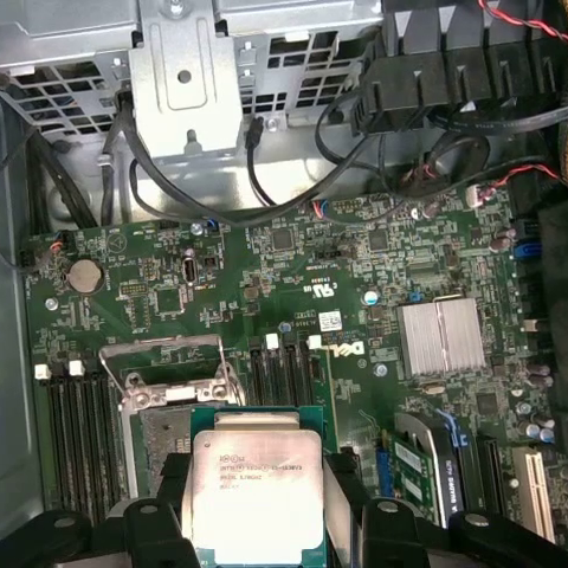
1. If paint floods the photo upward from the bottom, does the silver perforated drive cage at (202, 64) stay clear of it longer than the silver heatsink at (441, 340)?
yes
2. Which side of centre, left or right, is the only one the silver heatsink is absent from?
left
3. If y grows downward from the top of the photo, does the silver perforated drive cage have a smaller y than the silver heatsink?
yes
4. Which way should a virtual pan shift the view, right or left, so that the motherboard at (387, 324) drifts toward the edge?
left
5. A hand sweeping in sideways from the left side of the frame would come level with which one first, the silver heatsink or the silver perforated drive cage?
the silver perforated drive cage
